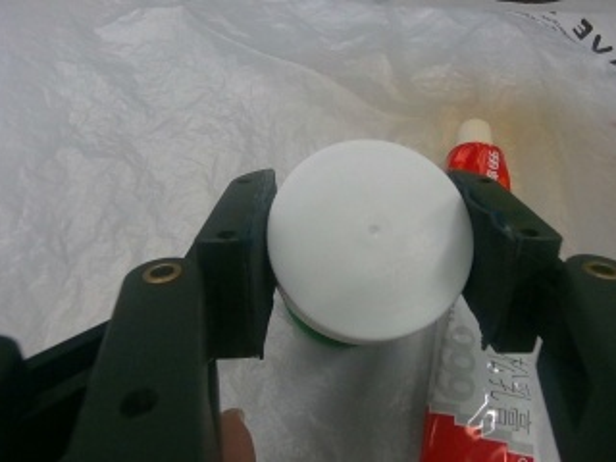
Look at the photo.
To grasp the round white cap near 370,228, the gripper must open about 0.038 m.
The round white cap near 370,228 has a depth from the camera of 0.076 m.
